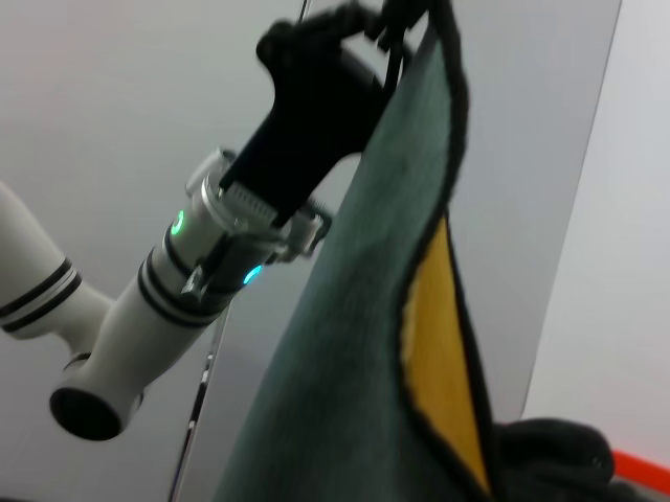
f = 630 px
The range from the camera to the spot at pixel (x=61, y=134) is 25.1 inches.
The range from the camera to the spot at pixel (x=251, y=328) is 27.0 inches.
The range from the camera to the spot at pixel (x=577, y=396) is 27.2 inches.
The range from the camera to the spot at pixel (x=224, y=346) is 26.7 inches.
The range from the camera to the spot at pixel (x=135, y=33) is 25.7 inches.
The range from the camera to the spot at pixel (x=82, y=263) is 25.3 inches.
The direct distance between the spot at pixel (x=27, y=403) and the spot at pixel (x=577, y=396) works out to 22.3 inches.
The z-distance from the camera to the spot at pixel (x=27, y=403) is 24.8 inches.
